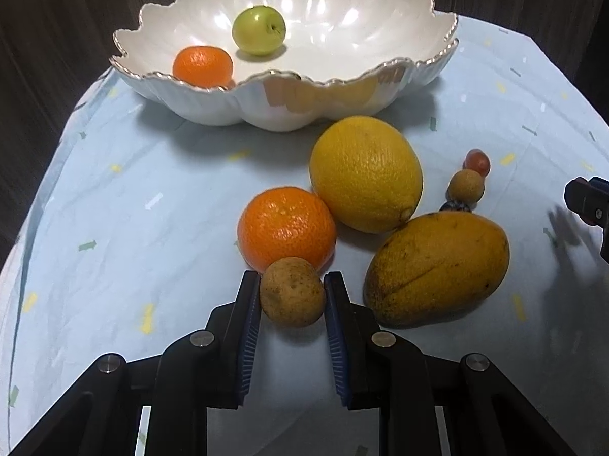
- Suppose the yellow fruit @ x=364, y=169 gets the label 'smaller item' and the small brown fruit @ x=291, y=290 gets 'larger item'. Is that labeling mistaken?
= yes
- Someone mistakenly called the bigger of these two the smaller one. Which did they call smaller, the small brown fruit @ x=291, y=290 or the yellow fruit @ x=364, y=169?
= the yellow fruit
